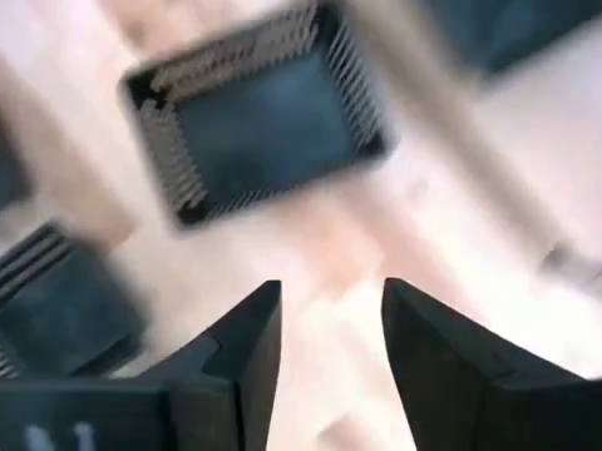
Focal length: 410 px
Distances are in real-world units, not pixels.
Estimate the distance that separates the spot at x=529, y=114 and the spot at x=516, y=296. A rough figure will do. 143 millimetres
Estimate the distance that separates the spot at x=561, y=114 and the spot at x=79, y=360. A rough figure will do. 415 millimetres
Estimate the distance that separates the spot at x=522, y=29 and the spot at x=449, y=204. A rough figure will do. 128 millimetres
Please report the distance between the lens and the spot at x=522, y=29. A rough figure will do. 267 millimetres
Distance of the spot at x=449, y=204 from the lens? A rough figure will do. 321 millimetres
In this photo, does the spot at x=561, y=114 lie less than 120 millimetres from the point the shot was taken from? No
